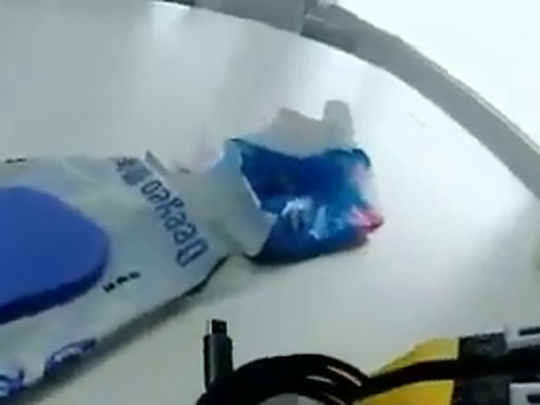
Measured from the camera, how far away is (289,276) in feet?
0.712

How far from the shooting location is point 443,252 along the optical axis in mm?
311

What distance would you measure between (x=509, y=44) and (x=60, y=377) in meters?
2.158

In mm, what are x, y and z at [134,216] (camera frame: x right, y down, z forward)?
(-71, 5, 201)

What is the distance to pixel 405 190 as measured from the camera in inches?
14.64

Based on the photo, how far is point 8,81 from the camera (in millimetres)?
290

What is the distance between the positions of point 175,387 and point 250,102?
29.8 cm

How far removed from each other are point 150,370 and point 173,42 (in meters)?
0.436

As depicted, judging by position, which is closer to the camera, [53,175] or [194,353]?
[194,353]

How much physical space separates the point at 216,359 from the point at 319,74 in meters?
0.513

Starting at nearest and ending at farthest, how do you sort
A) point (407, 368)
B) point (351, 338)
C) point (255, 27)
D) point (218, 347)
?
point (218, 347) < point (407, 368) < point (351, 338) < point (255, 27)

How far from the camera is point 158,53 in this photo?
42.4 centimetres

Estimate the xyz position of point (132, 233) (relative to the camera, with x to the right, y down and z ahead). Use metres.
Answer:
(-0.069, 0.014, 0.192)

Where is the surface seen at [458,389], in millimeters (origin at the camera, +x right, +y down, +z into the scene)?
(70, 63, 121)

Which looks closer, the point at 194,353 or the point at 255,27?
the point at 194,353

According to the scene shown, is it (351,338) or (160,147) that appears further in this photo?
(160,147)

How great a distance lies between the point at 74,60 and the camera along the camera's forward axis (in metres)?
0.354

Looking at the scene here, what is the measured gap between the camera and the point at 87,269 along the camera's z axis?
0.162 metres

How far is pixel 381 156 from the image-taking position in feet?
1.365

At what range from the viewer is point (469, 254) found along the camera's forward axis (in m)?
0.334

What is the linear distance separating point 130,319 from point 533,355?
0.570ft

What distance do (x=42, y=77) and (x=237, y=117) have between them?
18.3 cm

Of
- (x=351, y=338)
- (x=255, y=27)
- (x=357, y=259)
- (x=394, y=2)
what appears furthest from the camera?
(x=394, y=2)
